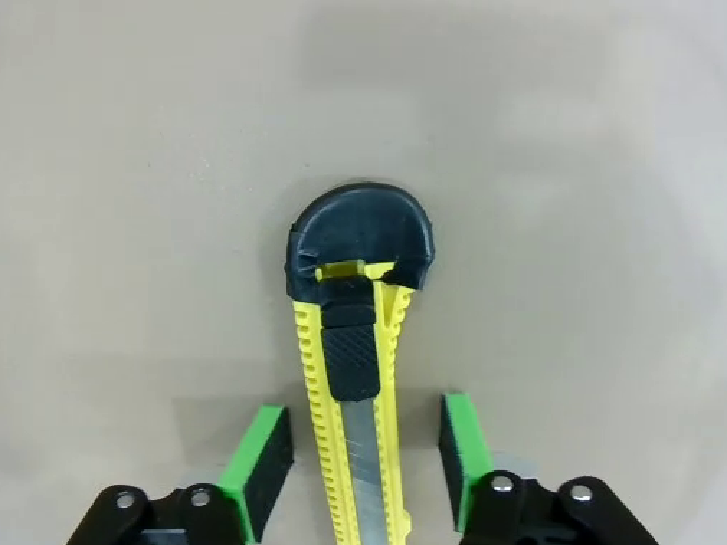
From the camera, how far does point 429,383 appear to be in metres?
0.151

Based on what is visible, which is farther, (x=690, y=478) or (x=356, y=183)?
(x=690, y=478)

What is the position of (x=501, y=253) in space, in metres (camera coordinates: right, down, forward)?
(0.038, -0.005, 0.140)

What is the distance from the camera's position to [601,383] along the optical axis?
0.156m

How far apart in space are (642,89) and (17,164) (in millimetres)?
176

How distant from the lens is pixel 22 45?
0.364ft

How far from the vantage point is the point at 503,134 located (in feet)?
0.424

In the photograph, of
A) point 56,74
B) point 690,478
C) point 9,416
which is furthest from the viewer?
point 690,478

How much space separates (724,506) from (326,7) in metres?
0.260

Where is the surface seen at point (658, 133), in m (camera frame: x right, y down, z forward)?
(0.085, -0.040, 0.131)

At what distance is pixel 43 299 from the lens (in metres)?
0.134

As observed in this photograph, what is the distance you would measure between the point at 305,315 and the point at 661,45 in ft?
0.414

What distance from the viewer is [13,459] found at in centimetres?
15.2

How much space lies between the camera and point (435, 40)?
0.121 m

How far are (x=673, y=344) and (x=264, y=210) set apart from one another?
5.40 inches

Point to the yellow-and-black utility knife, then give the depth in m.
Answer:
(356, 396), 0.138 m

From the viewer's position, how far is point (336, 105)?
0.125 metres

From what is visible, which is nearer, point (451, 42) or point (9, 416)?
point (451, 42)
